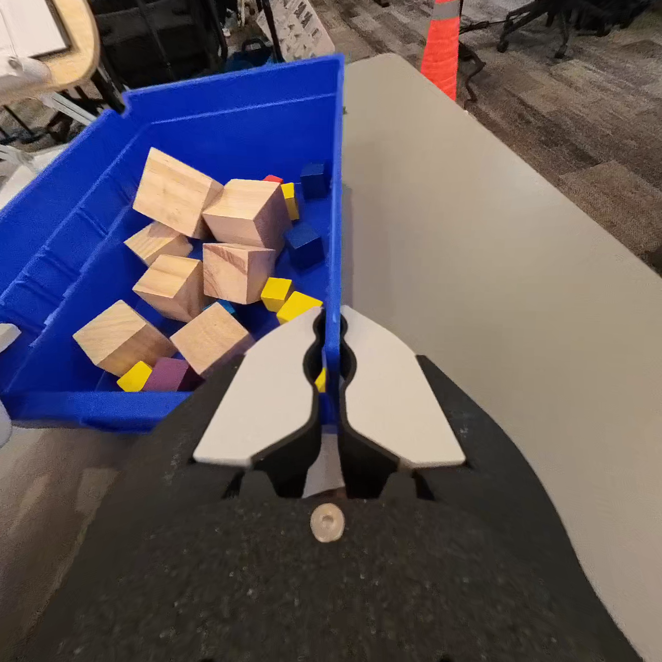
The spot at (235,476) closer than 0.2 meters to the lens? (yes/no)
Yes.
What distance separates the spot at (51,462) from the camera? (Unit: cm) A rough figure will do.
The camera is 20 centimeters from the spot at (51,462).
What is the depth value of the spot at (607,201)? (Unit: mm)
Approximately 1129 millimeters.
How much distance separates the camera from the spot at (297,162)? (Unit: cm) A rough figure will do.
The depth is 30 centimeters.
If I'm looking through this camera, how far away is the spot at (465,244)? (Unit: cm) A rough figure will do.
Looks like 24 centimeters.
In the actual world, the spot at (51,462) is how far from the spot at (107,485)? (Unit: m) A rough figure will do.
They're about 0.05 meters apart.
